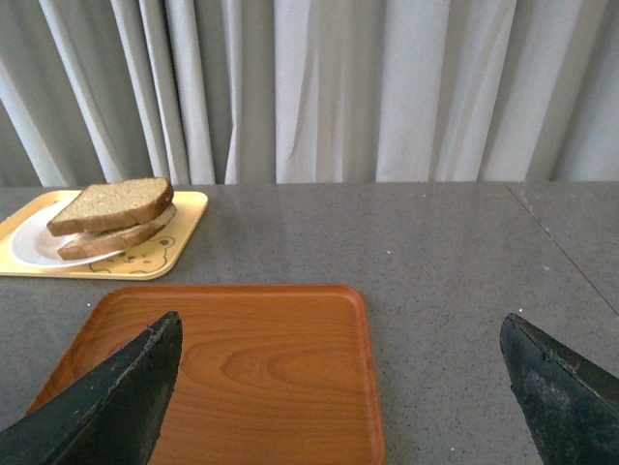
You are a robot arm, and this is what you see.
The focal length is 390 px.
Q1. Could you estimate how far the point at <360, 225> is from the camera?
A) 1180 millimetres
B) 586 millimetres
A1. B)

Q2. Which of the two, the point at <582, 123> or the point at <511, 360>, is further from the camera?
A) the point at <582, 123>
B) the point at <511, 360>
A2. A)

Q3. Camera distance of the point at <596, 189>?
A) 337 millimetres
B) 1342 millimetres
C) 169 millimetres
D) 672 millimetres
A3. D)

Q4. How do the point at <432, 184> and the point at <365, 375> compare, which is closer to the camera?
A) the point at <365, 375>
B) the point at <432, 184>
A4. A)

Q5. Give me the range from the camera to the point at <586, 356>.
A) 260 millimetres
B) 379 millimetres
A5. B)

